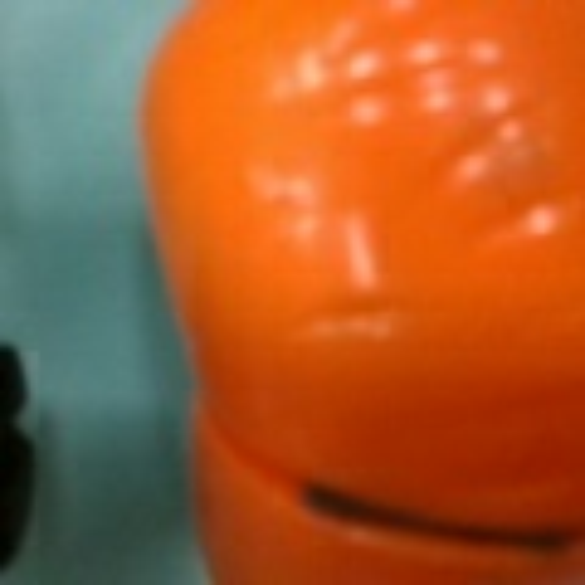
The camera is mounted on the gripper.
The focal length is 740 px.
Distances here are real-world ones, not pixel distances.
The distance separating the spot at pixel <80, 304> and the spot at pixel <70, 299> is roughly 0.1 cm.
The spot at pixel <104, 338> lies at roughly 7.9 cm from the camera.
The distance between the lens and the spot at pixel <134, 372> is 8.0 cm.
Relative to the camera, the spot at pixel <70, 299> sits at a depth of 7.7 cm.
